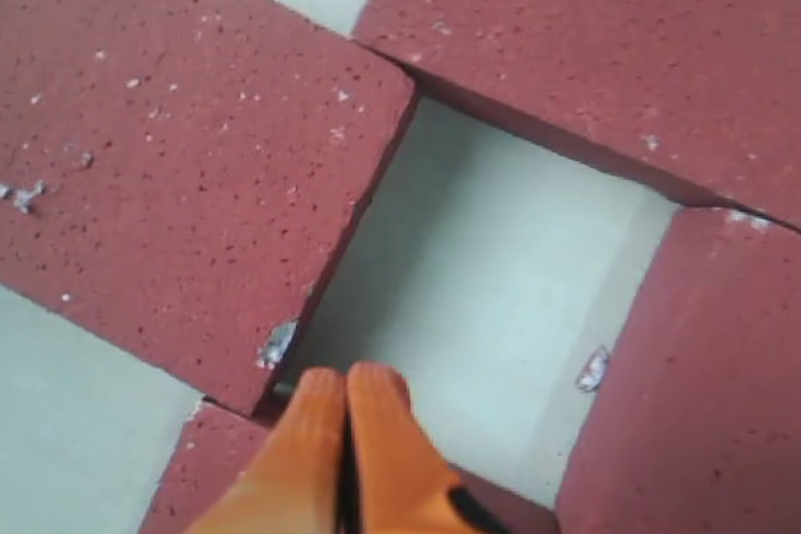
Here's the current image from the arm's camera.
From the tips of the fingers, how far forward along the approach axis is the brick at (205, 134)?
a) 23.7 centimetres
b) 12.4 centimetres
-> b)
Work out how far the propped dark-red paver at (643, 44) is from the camera's viewpoint.
a) 21.6 centimetres
b) 9.9 centimetres
c) 4.5 centimetres
-> a)
Would the tool's pointing direction hit within 3 centimetres of the brick at (205, 134)?
a) Yes
b) No
-> b)
